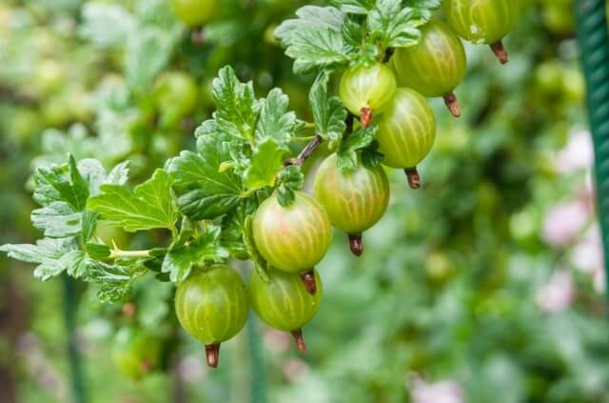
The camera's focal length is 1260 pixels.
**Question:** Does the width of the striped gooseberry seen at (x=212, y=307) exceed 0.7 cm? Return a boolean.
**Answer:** True

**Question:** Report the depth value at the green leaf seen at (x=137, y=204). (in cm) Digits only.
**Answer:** 30.6

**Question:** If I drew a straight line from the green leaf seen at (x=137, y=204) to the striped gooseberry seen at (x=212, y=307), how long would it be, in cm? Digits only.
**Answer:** 3.1

